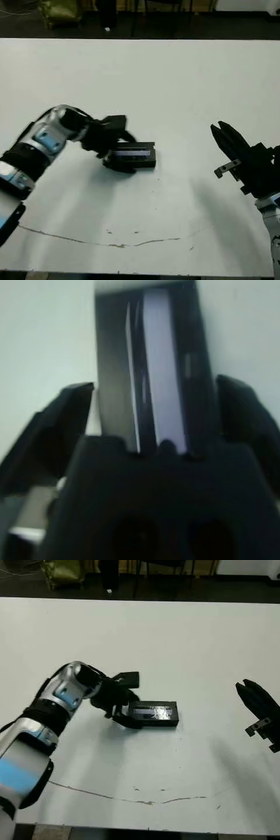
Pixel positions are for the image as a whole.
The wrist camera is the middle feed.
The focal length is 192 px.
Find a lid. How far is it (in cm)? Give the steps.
Location: (163, 364)
Opposite edges: (98, 376), (208, 362)
Apparent span = √((208 − 98)² + (376 − 362)²) = 111 px
Physical span ≈ 5.9 cm
Depth = focal length × physical span / apparent span = 192 × 5.9 / 111 = 10.2 cm
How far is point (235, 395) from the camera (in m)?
0.095
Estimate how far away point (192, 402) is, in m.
0.096
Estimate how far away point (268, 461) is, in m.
0.075
